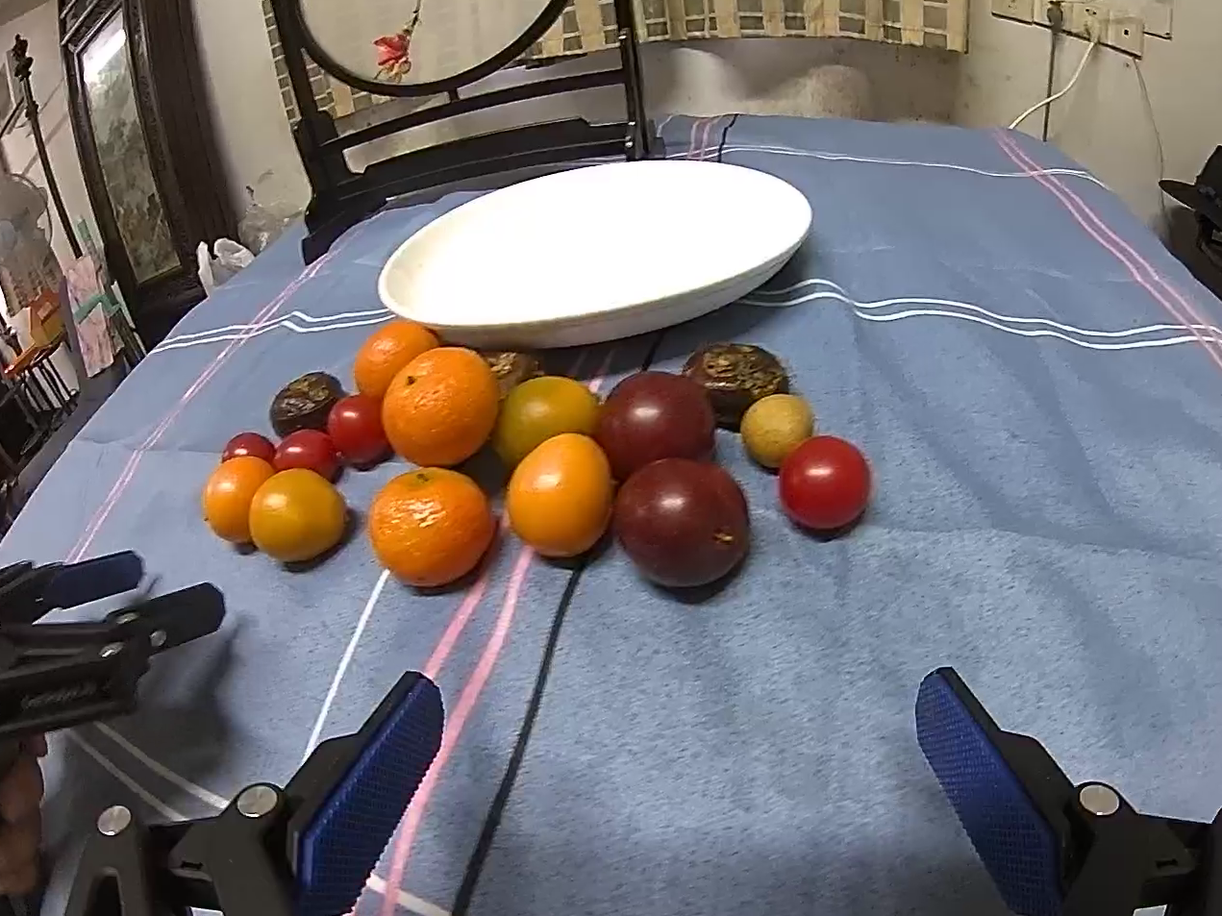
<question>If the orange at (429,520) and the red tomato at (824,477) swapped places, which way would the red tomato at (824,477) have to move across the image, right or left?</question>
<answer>Left.</answer>
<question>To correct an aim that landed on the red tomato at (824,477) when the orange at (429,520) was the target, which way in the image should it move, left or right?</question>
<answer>Left.</answer>
